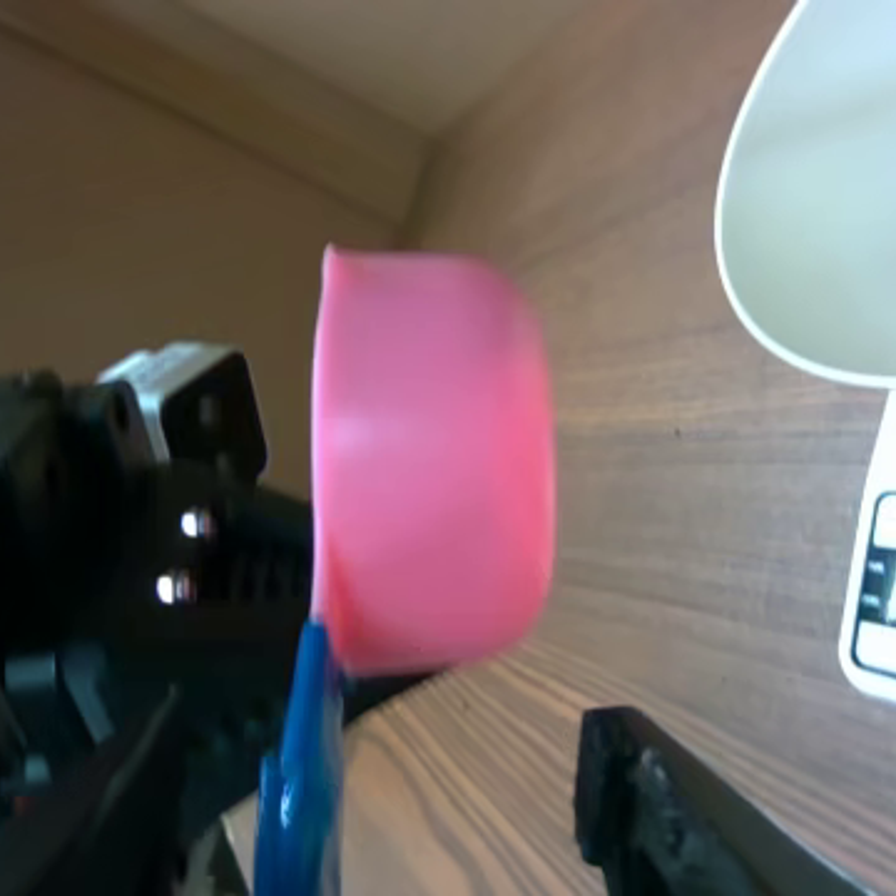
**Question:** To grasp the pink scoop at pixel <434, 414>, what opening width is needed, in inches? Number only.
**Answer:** 1.3

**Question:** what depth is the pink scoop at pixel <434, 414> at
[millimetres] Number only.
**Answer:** 108

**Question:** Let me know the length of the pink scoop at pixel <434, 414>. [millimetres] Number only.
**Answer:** 62

